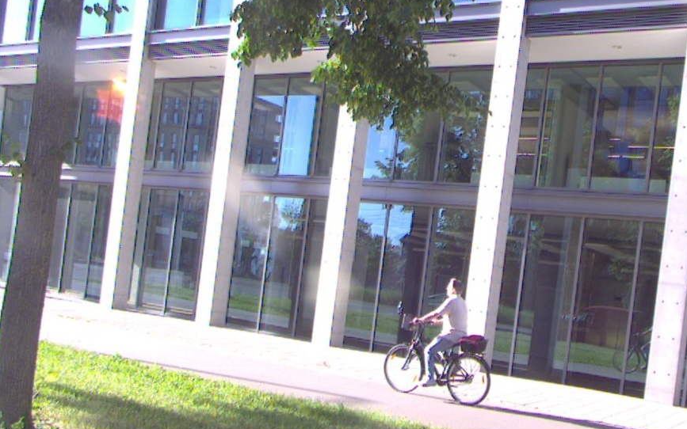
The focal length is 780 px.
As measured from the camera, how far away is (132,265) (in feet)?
73.1

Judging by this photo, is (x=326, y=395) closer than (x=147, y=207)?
Yes

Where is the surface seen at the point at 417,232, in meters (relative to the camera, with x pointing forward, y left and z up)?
(20.46, -1.96, -0.45)

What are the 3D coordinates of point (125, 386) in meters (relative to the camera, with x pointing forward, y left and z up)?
(8.90, 2.42, -1.86)

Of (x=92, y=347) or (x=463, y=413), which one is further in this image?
(x=92, y=347)

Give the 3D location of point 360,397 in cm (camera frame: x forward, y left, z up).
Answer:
(1079, -25, -247)

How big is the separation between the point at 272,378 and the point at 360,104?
6162mm

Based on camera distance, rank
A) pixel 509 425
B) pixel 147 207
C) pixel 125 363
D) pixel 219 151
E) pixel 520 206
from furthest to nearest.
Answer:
pixel 147 207
pixel 219 151
pixel 520 206
pixel 125 363
pixel 509 425

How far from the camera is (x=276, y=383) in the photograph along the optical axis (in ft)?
37.3

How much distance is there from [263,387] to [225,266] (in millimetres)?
9526

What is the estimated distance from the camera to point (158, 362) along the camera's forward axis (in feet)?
41.0

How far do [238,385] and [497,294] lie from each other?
656 centimetres

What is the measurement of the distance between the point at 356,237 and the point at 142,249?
462 inches

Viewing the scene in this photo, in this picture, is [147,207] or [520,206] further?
[147,207]

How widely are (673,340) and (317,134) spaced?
431 inches

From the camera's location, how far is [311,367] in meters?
13.6

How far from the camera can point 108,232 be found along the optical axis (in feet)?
72.5

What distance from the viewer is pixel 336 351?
16.5 metres

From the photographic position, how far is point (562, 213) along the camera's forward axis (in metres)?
16.5

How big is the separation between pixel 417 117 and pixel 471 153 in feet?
94.2

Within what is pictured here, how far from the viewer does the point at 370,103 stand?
265 inches

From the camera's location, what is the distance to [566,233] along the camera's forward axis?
16656mm

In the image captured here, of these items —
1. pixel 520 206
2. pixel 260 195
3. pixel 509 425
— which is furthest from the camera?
pixel 260 195
